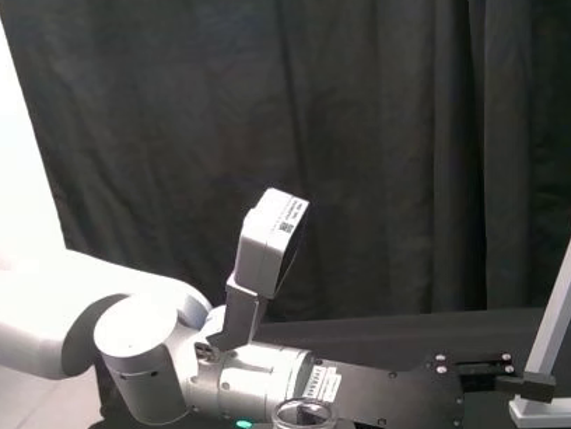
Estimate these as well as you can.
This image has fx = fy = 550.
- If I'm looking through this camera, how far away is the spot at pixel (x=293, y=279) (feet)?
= 4
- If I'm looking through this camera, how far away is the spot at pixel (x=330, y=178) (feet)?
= 4
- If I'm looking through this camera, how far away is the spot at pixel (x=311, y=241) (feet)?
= 4
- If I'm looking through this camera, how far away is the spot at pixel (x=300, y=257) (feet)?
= 4
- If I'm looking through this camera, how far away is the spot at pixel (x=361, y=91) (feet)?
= 4
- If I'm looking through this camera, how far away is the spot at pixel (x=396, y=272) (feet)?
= 4
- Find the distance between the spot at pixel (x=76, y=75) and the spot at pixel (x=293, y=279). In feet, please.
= 2
